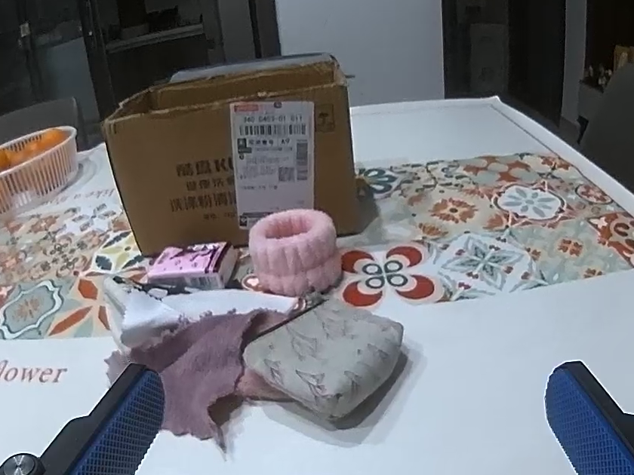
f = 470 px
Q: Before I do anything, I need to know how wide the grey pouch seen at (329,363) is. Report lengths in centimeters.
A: 9.0
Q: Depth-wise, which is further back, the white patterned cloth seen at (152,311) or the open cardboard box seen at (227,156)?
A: open cardboard box
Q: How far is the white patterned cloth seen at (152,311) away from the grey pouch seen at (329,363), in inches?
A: 5.4
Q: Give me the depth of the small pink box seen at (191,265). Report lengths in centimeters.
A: 38.7
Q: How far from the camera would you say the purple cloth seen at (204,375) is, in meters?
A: 0.290
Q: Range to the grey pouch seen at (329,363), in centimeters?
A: 27.0
